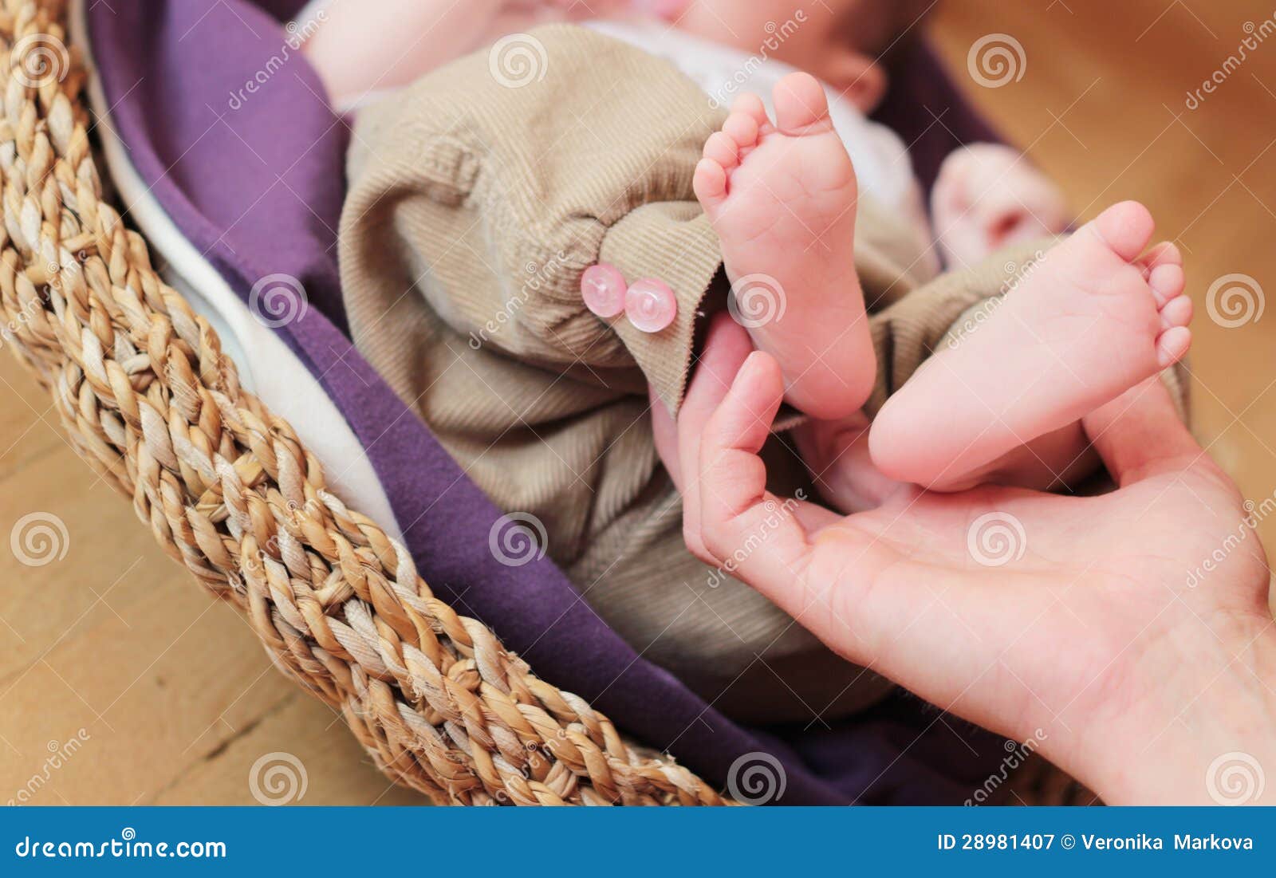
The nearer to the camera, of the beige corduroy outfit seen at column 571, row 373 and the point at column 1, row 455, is the beige corduroy outfit seen at column 571, row 373.
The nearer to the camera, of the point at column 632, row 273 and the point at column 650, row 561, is the point at column 632, row 273.
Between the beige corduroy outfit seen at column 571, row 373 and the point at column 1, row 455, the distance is 18.5 cm.
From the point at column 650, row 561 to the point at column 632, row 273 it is 8.3 cm.
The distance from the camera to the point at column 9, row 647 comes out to 37.7 cm.
